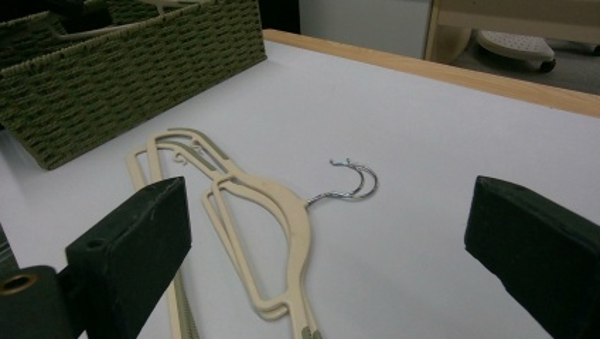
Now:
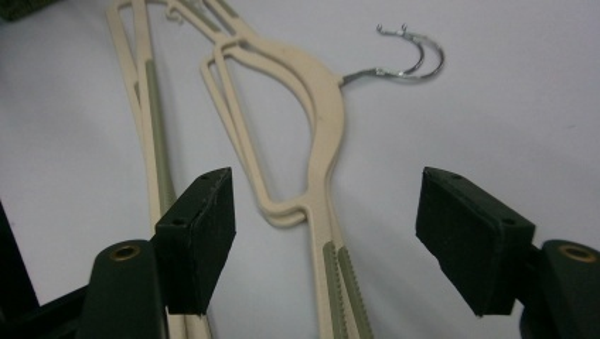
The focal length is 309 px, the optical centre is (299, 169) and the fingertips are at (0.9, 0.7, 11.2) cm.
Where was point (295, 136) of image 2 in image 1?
[276, 248]
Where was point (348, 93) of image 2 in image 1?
[313, 212]
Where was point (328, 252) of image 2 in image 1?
[306, 334]
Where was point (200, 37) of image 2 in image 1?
[201, 175]
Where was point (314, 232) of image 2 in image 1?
[294, 320]
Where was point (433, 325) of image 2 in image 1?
out of view
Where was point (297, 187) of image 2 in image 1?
[280, 287]
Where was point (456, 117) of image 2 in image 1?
[391, 225]
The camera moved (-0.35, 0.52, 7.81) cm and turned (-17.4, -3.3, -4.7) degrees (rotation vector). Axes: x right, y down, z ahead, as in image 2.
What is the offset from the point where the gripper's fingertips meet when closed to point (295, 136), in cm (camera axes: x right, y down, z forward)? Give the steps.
In image 1: (276, 248)
Lens distortion: small
Corrected for the turn = (276, 248) rotated by (17.4, 3.3, 4.7) degrees = (292, 151)
Parallax in y = 151 - 136 = 15 px
Pixels from centre = 151 - 169 = -18 px
Depth = (focal length * move down - pixels from centre * move ahead) / parallax = (309 * 0.52 - (-18) * 7.81) / 15 = (160.68 - (-140.58)) / 15 = 301.26 / 15 = 20.1 cm
Right of the camera = (x - centre x) * depth / focal length = (295 - 299) * 20.1 / 309 = -0.3 cm
Down from the camera = (y - centre y) * depth / focal length = (136 - 169) * 20.1 / 309 = -2.1 cm
From the fingertips = (right, down, depth) - fingertips = (-0.3, -2.1, 20.1) - (0.9, 0.7, 11.2) = (-1.2, -2.8, 8.9) cm
Is that point where the fingertips would close? no
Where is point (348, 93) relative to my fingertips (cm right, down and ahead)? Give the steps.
In image 1: (313, 212)
Lens distortion: small
Corrected for the turn = (313, 212) rotated by (17.4, 3.3, 4.7) degrees = (331, 119)
Parallax in y = 119 - 93 = 26 px
Pixels from centre = 119 - 169 = -50 px
Depth = (focal length * move down - pixels from centre * move ahead) / parallax = (309 * 0.52 - (-50) * 7.81) / 26 = (160.68 - (-390.5)) / 26 = 551.18 / 26 = 21.2 cm
Right of the camera = (x - centre x) * depth / focal length = (348 - 299) * 21.2 / 309 = 3.4 cm
Down from the camera = (y - centre y) * depth / focal length = (93 - 169) * 21.2 / 309 = -5.2 cm
From the fingertips = (right, down, depth) - fingertips = (3.4, -5.2, 21.2) - (0.9, 0.7, 11.2) = (2.5, -5.9, 10.0) cm
Is that point where the fingertips would close? no
